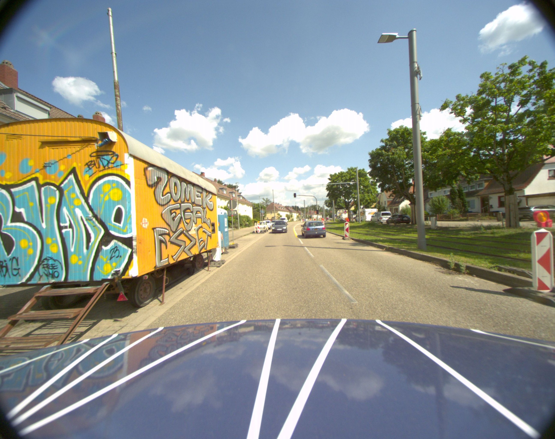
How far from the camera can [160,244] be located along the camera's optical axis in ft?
11.8

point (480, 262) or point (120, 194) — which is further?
point (480, 262)

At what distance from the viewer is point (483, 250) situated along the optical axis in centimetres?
821

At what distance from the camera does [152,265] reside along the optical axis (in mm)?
3333

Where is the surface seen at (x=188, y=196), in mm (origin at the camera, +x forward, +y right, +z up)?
(4799, -2224, 607)

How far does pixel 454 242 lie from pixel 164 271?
13907mm

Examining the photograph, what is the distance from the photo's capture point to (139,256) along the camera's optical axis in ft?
10.0

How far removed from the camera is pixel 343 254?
8.89 meters

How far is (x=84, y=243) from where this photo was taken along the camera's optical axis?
9.14ft

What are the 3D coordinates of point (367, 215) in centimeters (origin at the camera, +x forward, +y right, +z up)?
(3687, 1676, 117)

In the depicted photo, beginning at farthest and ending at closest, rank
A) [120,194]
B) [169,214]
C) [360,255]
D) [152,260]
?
[360,255] > [169,214] > [152,260] > [120,194]

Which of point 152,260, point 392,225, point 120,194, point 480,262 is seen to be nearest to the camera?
point 120,194

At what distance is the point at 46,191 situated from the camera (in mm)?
2783

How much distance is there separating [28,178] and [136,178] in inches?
55.0

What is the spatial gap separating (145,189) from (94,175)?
25.5 inches

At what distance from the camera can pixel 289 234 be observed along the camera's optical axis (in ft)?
71.0

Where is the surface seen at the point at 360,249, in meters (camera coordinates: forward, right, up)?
(10.19, 4.27, -1.46)

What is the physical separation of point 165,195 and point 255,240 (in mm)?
13013

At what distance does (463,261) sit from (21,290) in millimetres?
10744

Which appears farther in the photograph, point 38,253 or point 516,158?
point 516,158

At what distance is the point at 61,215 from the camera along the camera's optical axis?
280 cm

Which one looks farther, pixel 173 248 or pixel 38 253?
pixel 173 248

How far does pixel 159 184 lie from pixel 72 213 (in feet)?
4.07
